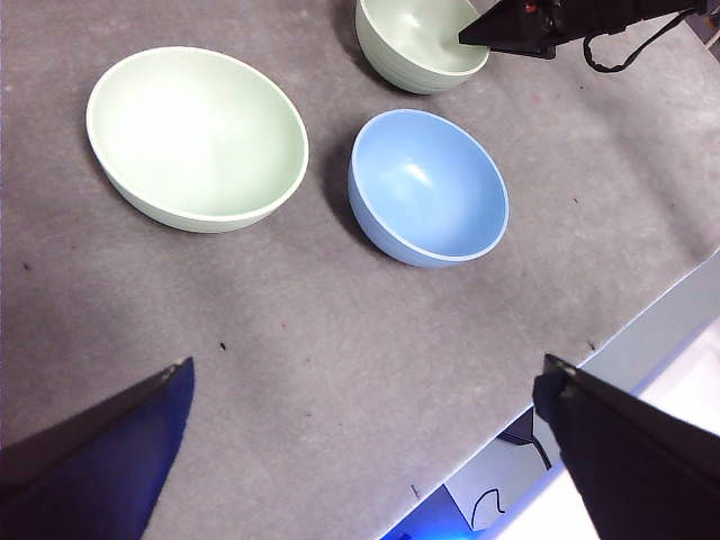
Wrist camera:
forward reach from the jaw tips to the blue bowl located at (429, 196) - 34.0 cm
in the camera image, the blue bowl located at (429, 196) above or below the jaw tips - above
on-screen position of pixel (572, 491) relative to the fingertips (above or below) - below
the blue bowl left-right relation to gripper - right
